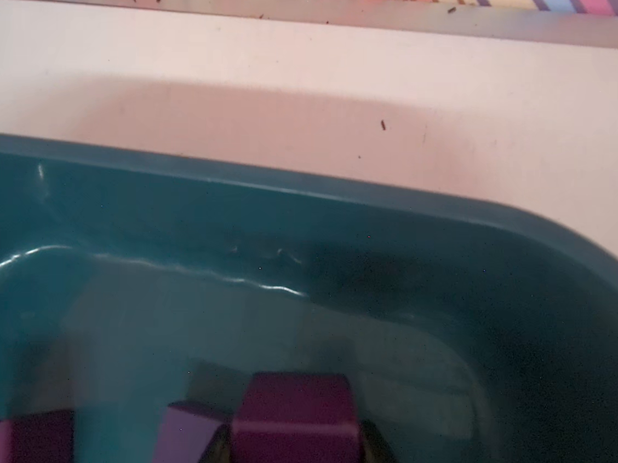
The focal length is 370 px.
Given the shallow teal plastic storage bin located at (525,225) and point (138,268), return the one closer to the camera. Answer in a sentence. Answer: The shallow teal plastic storage bin located at (525,225) sits closer.
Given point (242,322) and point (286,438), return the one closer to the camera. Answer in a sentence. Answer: Point (286,438) sits closer.
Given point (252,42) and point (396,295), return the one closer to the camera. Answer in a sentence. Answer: Point (396,295) sits closer.
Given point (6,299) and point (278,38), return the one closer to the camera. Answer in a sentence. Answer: Point (6,299) sits closer.
